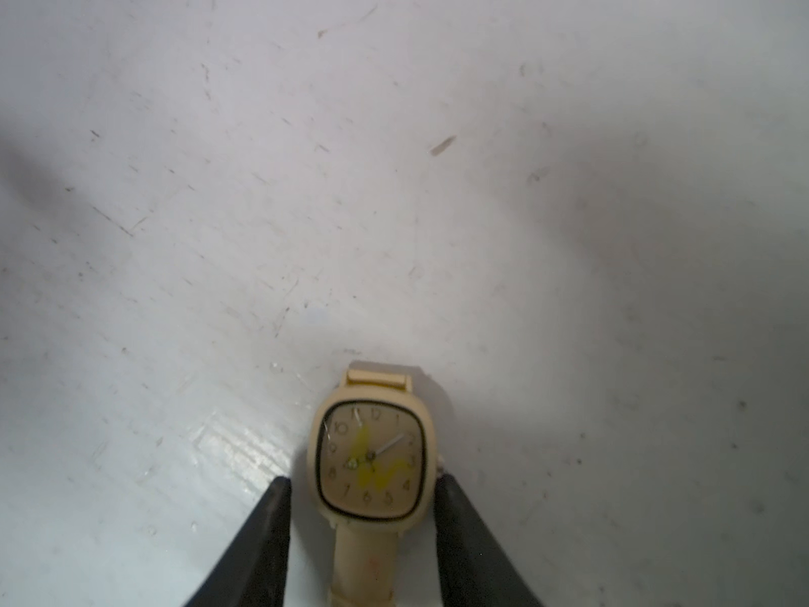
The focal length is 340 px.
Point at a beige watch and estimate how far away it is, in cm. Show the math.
Position in the image: (372, 453)
Endpoints: (311, 488), (433, 488)
Span in pixels = 433 - 311 = 122 px
Actual span ≈ 3.1 cm
Distance from the camera = focal length · actual span / span in pixels = 340 · 3.1 / 122 = 8.6 cm
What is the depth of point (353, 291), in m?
0.098
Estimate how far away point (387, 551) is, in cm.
8.9
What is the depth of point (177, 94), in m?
0.104
